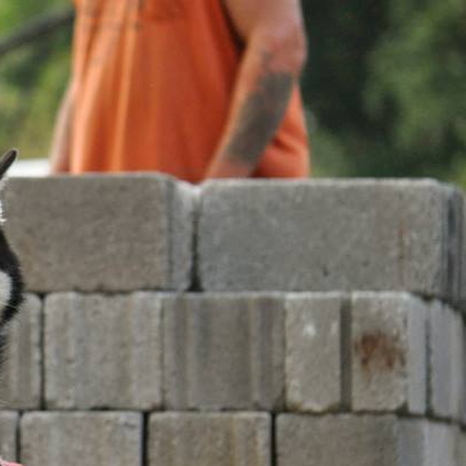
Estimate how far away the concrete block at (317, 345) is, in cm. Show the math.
Edge pixels: (314, 293), (314, 412)
Physical size ≈ 34.6 cm
Size in pixels = 412 − 293 = 119 px
Focal length ≈ 3820 px
Distance = focal length × physical size ÷ size in pixels = 3820 × 34.6 ÷ 119 = 1110.7 cm
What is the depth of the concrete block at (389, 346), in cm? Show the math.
Edge pixels: (389, 291), (388, 412)
Physical size ≈ 34.5 cm
Size in pixels = √((389 − 388)² + (412 − 291)²) = 121 px
Distance = focal length × physical size ÷ size in pixels = 3820 × 34.5 ÷ 121 = 1089.2 cm
